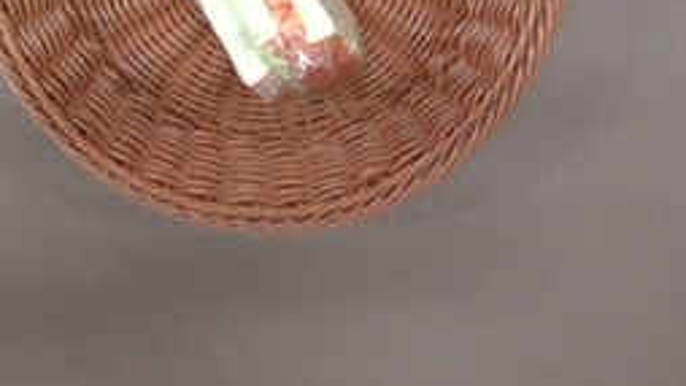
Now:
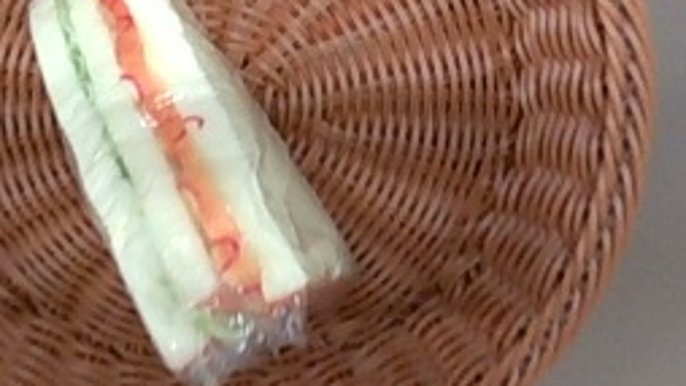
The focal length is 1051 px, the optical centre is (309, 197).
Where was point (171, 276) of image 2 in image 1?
[246, 26]
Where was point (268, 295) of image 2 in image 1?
[310, 39]
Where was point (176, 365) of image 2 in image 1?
[250, 83]
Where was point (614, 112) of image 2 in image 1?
out of view
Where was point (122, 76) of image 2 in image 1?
out of view
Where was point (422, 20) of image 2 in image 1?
out of view
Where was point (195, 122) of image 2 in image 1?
out of view
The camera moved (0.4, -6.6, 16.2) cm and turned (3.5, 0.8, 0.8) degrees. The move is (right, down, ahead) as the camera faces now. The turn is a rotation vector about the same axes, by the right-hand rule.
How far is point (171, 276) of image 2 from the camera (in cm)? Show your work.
Match in image 1: (246, 26)
Lens distortion: small
Corrected for the turn = (246, 26) rotated by (-3.5, -0.8, -0.8) degrees = (230, 92)
Parallax in y = 92 - 276 = -184 px
Pixels from centre = 92 - 197 = -105 px
Depth = (focal length * move down - pixels from centre * move ahead) / parallax = (1051 * (-6.6) - (-105) * 16.2) / (-184) = (-6936.6 - (-1701)) / (-184) = -5235.6 / (-184) = 28.5 cm
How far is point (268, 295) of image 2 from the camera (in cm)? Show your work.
Match in image 1: (310, 39)
Lens distortion: small
Corrected for the turn = (310, 39) rotated by (-3.5, -0.8, -0.8) degrees = (294, 104)
Parallax in y = 104 - 295 = -191 px
Pixels from centre = 104 - 197 = -93 px
Depth = (focal length * move down - pixels from centre * move ahead) / parallax = (1051 * (-6.6) - (-93) * 16.2) / (-191) = (-6936.6 - (-1506.6)) / (-191) = -5430 / (-191) = 28.4 cm
